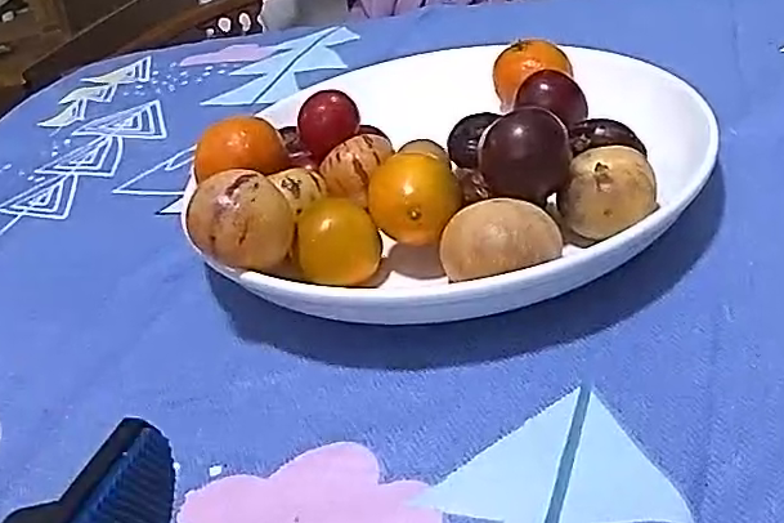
- The gripper is over the dark brown fruit at (527, 162) and must go to the red tomato at (327, 116). Which way across the image should it move, left or right?
- Left
- Does a rightward nudge carry the dark brown fruit at (527, 162) toward the centre or away from the centre of the image?
- Away from the centre
